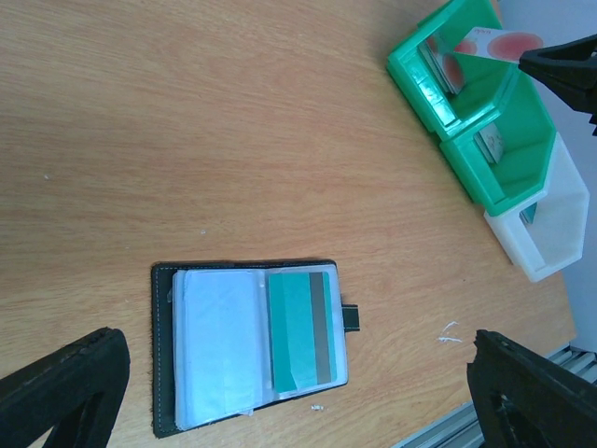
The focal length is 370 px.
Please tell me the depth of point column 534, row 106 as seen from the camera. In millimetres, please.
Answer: 506mm
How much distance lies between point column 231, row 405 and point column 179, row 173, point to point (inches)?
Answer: 6in
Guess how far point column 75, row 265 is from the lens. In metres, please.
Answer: 0.21m
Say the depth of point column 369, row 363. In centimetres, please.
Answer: 33cm
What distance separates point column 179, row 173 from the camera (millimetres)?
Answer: 258mm
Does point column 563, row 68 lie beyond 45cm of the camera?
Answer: No
